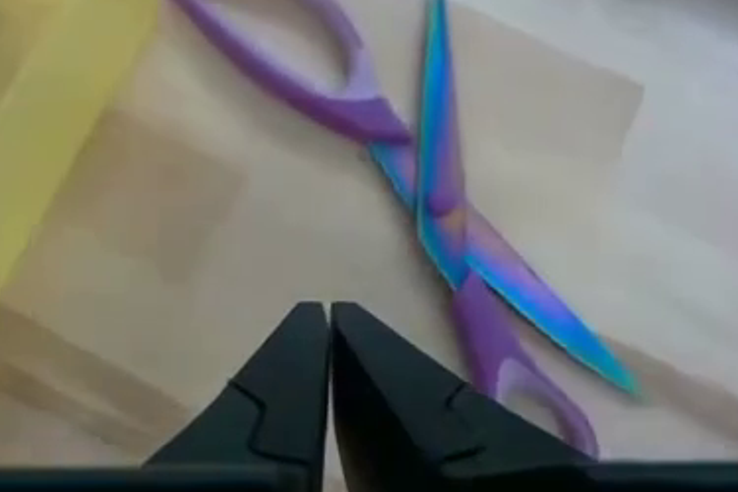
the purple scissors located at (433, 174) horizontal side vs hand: Right.
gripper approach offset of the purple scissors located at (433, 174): 4.3 in.
